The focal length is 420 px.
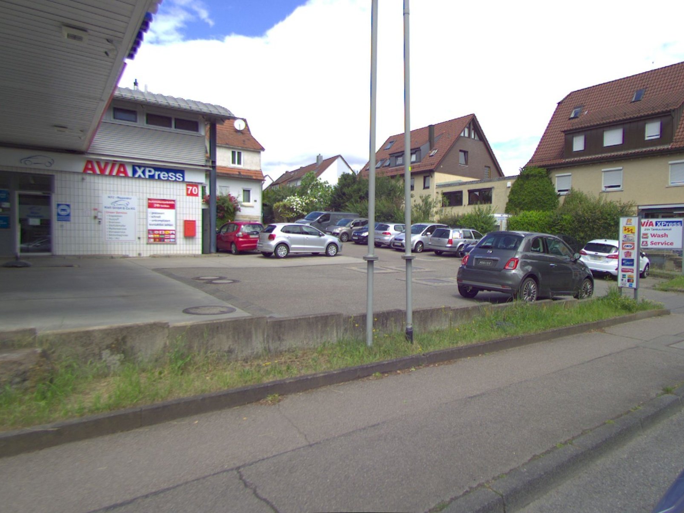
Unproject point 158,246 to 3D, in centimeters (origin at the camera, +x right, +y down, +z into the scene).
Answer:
(-747, -40, 1772)

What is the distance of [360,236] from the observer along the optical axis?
2735 centimetres

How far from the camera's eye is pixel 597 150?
28.0m

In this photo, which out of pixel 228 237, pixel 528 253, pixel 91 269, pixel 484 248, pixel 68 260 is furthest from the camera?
pixel 228 237

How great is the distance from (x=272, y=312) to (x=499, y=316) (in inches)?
142

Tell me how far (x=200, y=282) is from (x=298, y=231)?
954cm

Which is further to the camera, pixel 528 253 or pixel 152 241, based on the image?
pixel 152 241

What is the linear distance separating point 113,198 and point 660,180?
29631 millimetres

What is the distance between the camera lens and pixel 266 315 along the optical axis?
5.95 metres

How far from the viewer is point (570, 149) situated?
2943 cm

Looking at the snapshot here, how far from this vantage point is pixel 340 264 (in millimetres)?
15285

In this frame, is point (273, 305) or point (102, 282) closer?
point (273, 305)

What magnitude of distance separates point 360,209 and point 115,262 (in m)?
21.9

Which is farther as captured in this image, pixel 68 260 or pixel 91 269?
pixel 68 260

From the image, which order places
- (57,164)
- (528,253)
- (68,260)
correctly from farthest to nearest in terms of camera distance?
(57,164) > (68,260) > (528,253)

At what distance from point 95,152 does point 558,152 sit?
2956 centimetres

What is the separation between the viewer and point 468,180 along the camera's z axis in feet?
122

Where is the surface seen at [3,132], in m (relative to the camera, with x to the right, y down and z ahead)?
(-10.42, -3.69, 13.59)

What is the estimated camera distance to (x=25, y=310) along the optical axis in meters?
5.48

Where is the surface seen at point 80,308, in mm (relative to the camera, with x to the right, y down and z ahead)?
(-3480, 665, 5854)

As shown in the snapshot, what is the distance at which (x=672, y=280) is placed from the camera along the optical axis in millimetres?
14816

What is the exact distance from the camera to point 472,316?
21.4ft

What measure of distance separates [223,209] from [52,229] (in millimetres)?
19112
